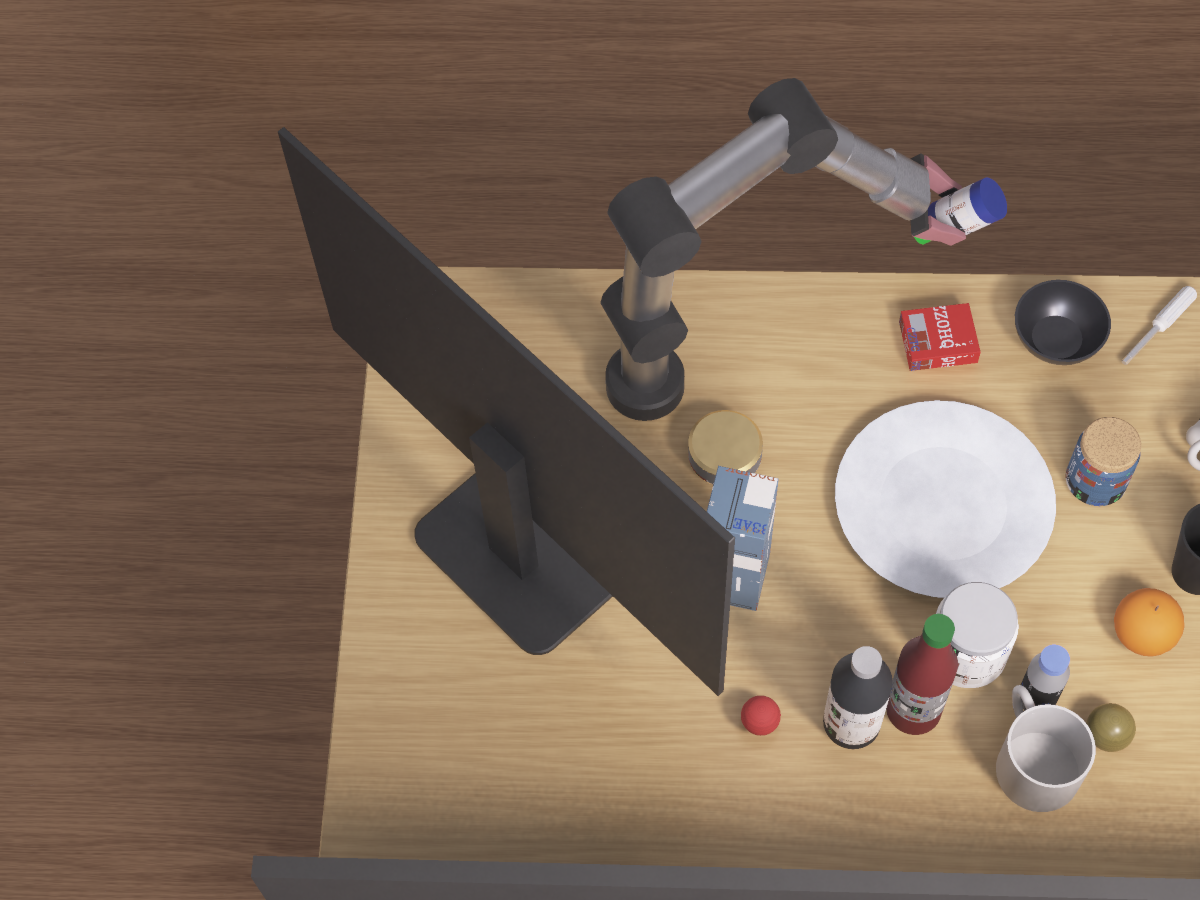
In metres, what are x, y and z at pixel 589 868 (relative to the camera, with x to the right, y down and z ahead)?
(-0.010, 0.380, 1.859)

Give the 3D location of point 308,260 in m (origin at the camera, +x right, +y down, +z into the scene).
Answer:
(-0.471, -0.306, 3.302)

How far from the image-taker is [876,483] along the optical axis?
7.656 ft

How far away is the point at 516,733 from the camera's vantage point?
2215 mm

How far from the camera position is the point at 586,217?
3326mm

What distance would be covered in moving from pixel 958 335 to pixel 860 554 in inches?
12.01

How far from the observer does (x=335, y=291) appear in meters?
2.192

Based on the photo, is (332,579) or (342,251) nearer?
(342,251)

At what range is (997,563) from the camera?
89.70 inches

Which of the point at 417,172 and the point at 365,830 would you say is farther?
the point at 417,172

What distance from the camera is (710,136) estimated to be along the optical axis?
3.392 meters

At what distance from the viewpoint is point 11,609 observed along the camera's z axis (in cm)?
303.6

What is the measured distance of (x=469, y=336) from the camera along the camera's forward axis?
1935mm

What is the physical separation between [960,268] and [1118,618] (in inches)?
45.42

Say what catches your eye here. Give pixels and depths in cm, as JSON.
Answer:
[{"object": "ball", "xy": [1111, 727], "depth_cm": 214.8}, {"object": "bowl", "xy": [1062, 322], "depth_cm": 242.6}]

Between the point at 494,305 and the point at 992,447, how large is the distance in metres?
0.613

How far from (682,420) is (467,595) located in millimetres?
329

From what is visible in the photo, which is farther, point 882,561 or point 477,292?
point 477,292
